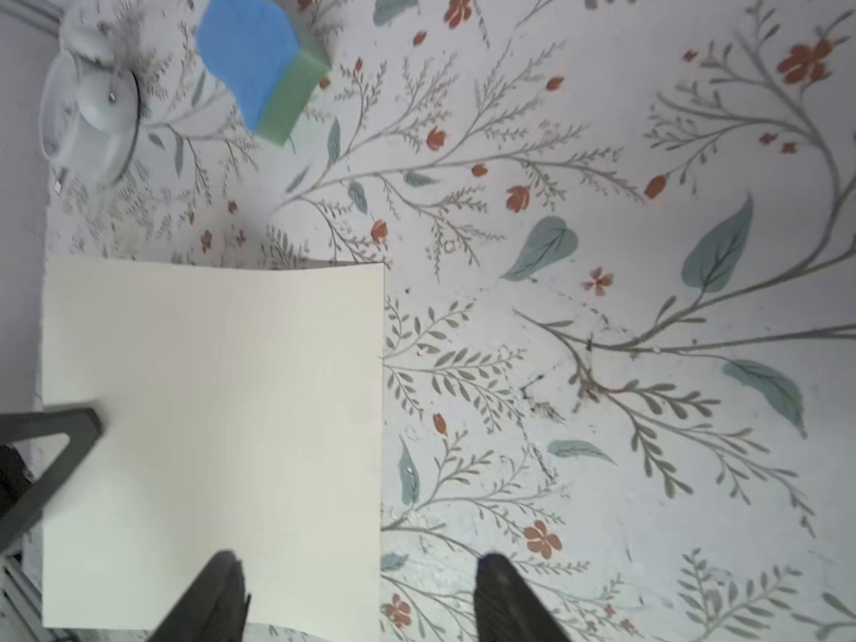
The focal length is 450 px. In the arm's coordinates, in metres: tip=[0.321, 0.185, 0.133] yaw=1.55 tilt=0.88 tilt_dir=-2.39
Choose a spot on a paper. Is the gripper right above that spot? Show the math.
Paper: pixel (227, 372)
Going straight down, the gripper lands at: (548, 479)
Error right in the image ≈ -0.163 m
Error up in the image ≈ 0.044 m
Image right, in the arm's axes = (cos(yaw), sin(yaw)) = (cos(1.55), sin(1.55)) = (0.021, 1.000)
Image up, in the arm's axes = (-sin(yaw), cos(yaw)) = (-1.000, 0.021)
Move = error right * image right + error up * image up = -0.163 * (0.021, 1.000) + 0.044 * (-1.000, 0.021) = (-0.047, -0.162) m
Goal = tip + move = (0.321, 0.185) + (-0.047, -0.162) = (0.274, 0.023) m
Length of the move = sqrt((-0.047)^2 + (-0.162)^2) = 0.169 m
Lined up (within 0.02 m)? 0.169 >= 0.02, so no
